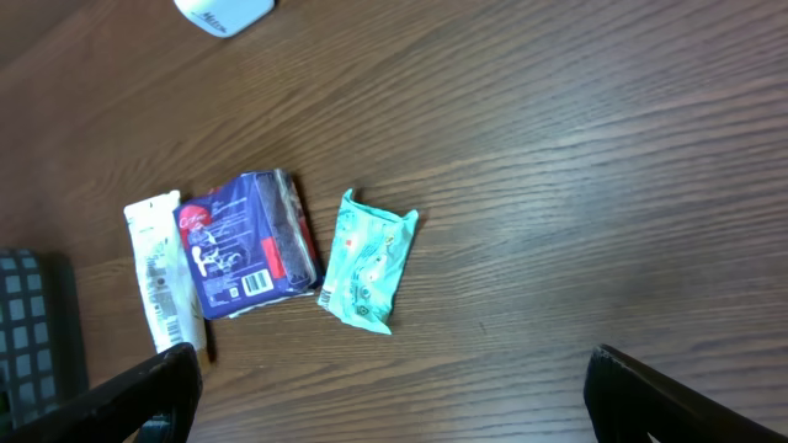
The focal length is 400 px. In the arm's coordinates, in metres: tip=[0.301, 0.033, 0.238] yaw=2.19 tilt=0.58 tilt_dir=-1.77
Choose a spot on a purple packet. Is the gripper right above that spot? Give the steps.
Purple packet: pixel (241, 223)
Where the gripper would land: (518, 259)
Error right in the picture ≈ -0.238 m
Error up in the picture ≈ 0.026 m
Picture right, in the arm's axes = (cos(yaw), sin(yaw)) = (cos(2.19), sin(2.19)) = (-0.580, 0.814)
Picture up, in the arm's axes = (-sin(yaw), cos(yaw)) = (-0.814, -0.580)
Move = error right × picture right + error up × picture up = -0.238 × (-0.580, 0.814) + 0.026 × (-0.814, -0.580) = (0.117, -0.209) m
New position = tip + move = (0.301, 0.033) + (0.117, -0.209) = (0.418, -0.176) m
Length of the move = √(0.117² + (-0.209)²) = 0.240 m
Lined up (within 0.02 m)? 0.240 ≥ 0.02, so no
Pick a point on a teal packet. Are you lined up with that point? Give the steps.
Teal packet: pixel (373, 235)
Where the gripper would land: (518, 259)
Error right in the picture ≈ -0.118 m
Error up in the picture ≈ 0.017 m
Picture right, in the arm's axes = (cos(yaw), sin(yaw)) = (cos(2.19), sin(2.19)) = (-0.580, 0.814)
Picture up, in the arm's axes = (-sin(yaw), cos(yaw)) = (-0.814, -0.580)
Move = error right × picture right + error up × picture up = -0.118 × (-0.580, 0.814) + 0.017 × (-0.814, -0.580) = (0.055, -0.106) m
New position = tip + move = (0.301, 0.033) + (0.055, -0.106) = (0.356, -0.073) m
Length of the move = √(0.055² + (-0.106)²) = 0.119 m
Lined up (within 0.02 m)? 0.119 ≥ 0.02, so no
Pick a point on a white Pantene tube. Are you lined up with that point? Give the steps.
White Pantene tube: pixel (223, 17)
Where the gripper would land: (518, 259)
Error right in the picture ≈ -0.300 m
Error up in the picture ≈ 0.243 m
Picture right, in the arm's axes = (cos(yaw), sin(yaw)) = (cos(2.19), sin(2.19)) = (-0.580, 0.814)
Picture up, in the arm's axes = (-sin(yaw), cos(yaw)) = (-0.814, -0.580)
Move = error right × picture right + error up × picture up = -0.300 × (-0.580, 0.814) + 0.243 × (-0.814, -0.580) = (-0.024, -0.385) m
New position = tip + move = (0.301, 0.033) + (-0.024, -0.385) = (0.277, -0.352) m
Length of the move = √((-0.024)² + (-0.385)²) = 0.386 m
Lined up (within 0.02 m)? 0.386 ≥ 0.02, so no
